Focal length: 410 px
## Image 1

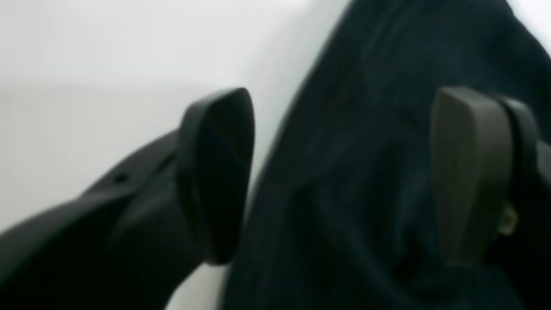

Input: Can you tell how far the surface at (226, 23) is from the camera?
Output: The depth is 15.3 cm.
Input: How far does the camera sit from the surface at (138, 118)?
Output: The camera is 15.0 cm from the surface at (138, 118).
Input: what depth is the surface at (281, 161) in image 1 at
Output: Close to 13.7 cm.
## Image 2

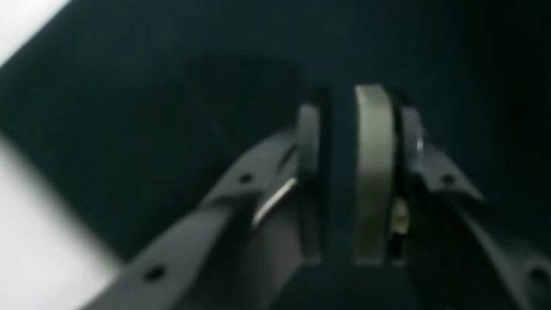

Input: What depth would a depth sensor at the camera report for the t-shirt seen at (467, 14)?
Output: Estimated at 15.6 cm.
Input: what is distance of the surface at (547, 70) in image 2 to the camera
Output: 15.2 cm, roughly.
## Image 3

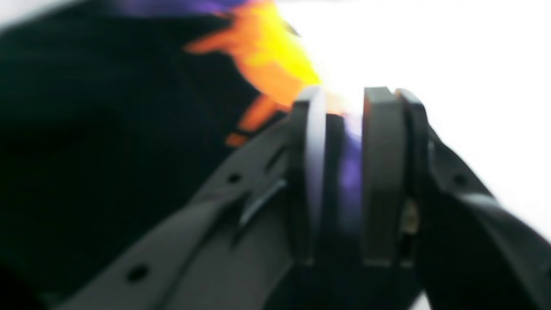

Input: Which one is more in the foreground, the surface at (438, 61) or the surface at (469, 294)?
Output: The surface at (469, 294) is closer.
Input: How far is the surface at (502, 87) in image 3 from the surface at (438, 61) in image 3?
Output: About 6.0 cm apart.
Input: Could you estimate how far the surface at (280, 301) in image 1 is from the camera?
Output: The camera is 13.5 cm from the surface at (280, 301) in image 1.
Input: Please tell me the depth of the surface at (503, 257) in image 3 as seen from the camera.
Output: It's 6.0 cm away.
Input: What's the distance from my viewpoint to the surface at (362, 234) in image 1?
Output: About 13.6 cm.
